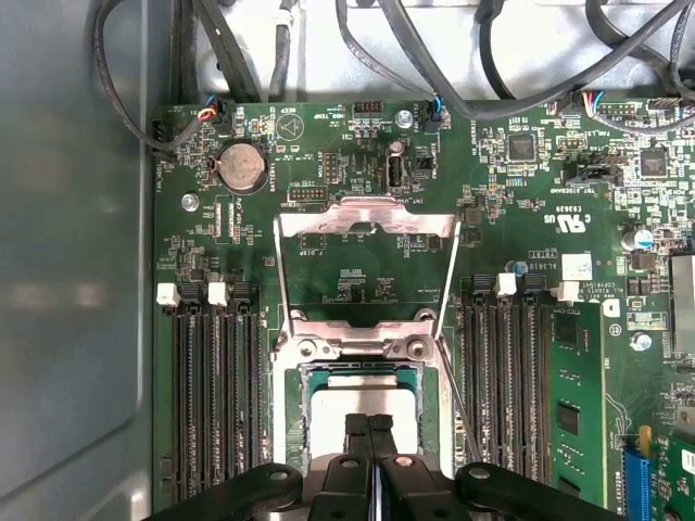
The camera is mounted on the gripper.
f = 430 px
<question>What's farther from the viewpoint: the surface at (x=91, y=300) or the green motherboard at pixel (x=520, y=205)?</question>
<answer>The green motherboard at pixel (x=520, y=205)</answer>
<question>From the camera's point of view, is the surface at (x=314, y=79) or the surface at (x=358, y=377) farther away?</question>
<answer>The surface at (x=314, y=79)</answer>
<question>Where along the depth axis is the surface at (x=280, y=165), counting from the camera?</question>
<answer>19.0 centimeters</answer>
<question>Camera distance of the surface at (x=682, y=326)?</question>
<answer>18.0 centimeters</answer>
<question>What distance separates the green motherboard at pixel (x=520, y=205) from the surface at (x=171, y=50)?</question>
<answer>17.8 centimeters</answer>
<question>please estimate depth for the surface at (x=76, y=174)</question>
<answer>14.0 centimeters</answer>
<question>Looking at this photo, what's the depth of the surface at (x=171, y=50)?</question>
<answer>20.4 centimeters</answer>
